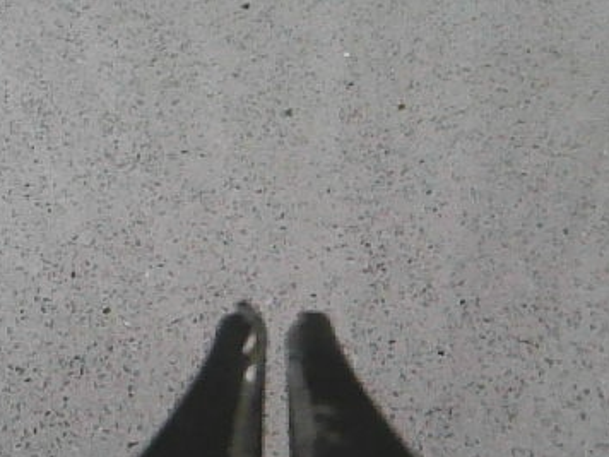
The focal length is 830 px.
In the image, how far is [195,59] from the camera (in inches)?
18.20

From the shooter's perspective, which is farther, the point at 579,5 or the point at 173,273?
the point at 579,5

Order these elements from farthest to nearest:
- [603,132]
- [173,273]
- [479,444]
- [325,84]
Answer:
[325,84]
[603,132]
[173,273]
[479,444]

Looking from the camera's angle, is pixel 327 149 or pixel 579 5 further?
pixel 579 5

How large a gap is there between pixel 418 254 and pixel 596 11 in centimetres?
19.0

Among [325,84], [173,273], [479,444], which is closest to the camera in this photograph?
[479,444]

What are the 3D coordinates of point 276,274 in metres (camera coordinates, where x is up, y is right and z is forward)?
(-0.021, -0.013, 0.382)

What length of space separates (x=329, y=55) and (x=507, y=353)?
0.627 feet

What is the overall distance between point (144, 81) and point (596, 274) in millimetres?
250

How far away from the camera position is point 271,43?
1.528 ft

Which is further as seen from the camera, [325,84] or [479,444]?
[325,84]

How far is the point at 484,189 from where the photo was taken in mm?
402

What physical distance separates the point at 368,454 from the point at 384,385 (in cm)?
27.5

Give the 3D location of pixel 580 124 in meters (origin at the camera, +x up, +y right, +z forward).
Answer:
(0.052, 0.137, 0.421)

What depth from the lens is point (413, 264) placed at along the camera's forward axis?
381mm

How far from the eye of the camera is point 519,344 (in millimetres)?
358

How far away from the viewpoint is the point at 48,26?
0.484m

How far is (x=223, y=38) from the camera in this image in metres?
0.470

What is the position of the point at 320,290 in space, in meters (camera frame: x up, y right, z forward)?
(-0.027, 0.007, 0.376)

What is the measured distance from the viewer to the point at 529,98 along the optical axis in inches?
17.01

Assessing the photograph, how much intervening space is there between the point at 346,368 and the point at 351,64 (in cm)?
37.1

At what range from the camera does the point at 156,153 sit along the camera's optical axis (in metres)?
0.426

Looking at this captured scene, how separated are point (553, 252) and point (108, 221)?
206mm
